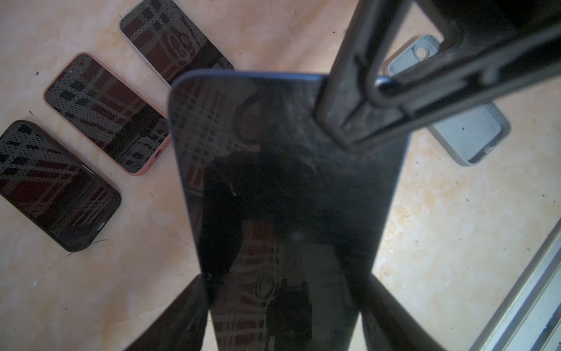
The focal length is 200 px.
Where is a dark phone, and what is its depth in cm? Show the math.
Position in the image: (168, 39)
Opposite edges: (152, 66), (196, 26)
Apparent span = sqrt((196 - 152)**2 + (66 - 26)**2) = 59 px
Physical span ~ 7.0 cm
Depth = focal length * physical span / apparent span = 200 * 7.0 / 59 = 23.7 cm
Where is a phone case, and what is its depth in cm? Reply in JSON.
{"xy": [164, 143], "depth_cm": 22.7}
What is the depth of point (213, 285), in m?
0.09
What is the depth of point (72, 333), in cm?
21.1
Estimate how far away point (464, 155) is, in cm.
23.0
